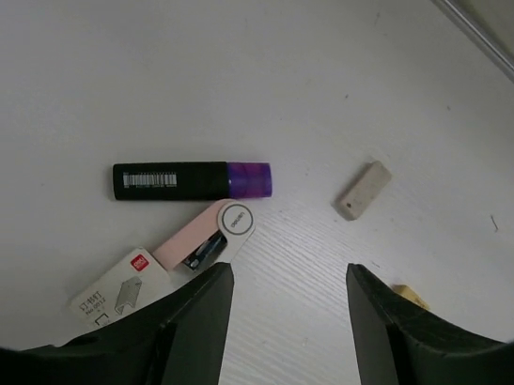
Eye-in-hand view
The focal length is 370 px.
The width across the purple highlighter near (193, 179) works out to 3 centimetres.
The true width of the beige eraser near (364, 191) is 2 centimetres.
Going by longest dimension, the larger of the beige eraser near (364, 191) and the purple highlighter near (193, 179) is the purple highlighter.
Between the small white printed packet near (117, 292) and the beige eraser near (364, 191), the object deeper in the scene is the beige eraser.
The distance from the camera to the pink-and-white dispenser near (202, 239) comes out to 24 centimetres.
